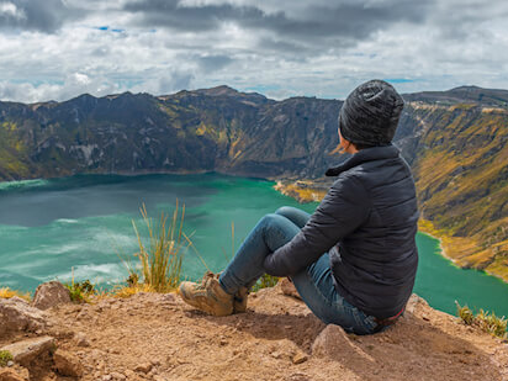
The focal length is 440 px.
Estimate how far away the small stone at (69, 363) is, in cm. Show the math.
Edge pixels: (53, 365), (82, 365)
Real size ≈ 24.1 cm
Apparent size = 82 − 53 = 29 px
Depth = focal length × real size ÷ apparent size = 440 × 24.1 ÷ 29 = 365.7 cm
